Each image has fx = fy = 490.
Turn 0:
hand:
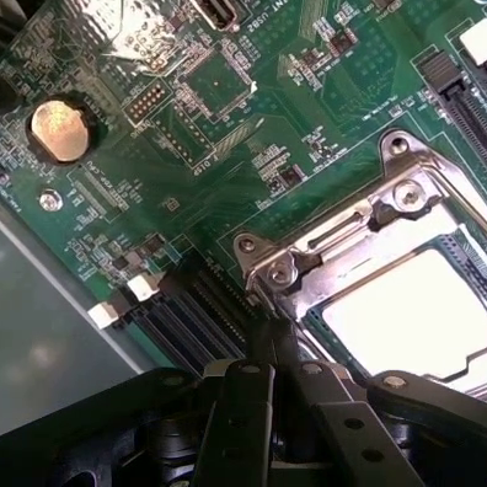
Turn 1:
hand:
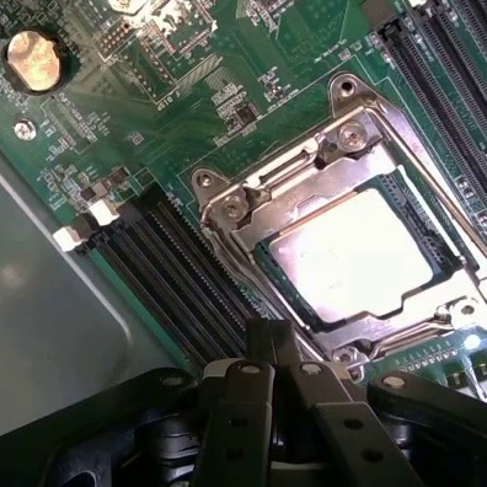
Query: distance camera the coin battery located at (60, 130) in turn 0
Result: That's 15 centimetres.
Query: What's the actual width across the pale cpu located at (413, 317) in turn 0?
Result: It measures about 4 centimetres.
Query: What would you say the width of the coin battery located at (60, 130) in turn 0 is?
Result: Close to 2 centimetres.
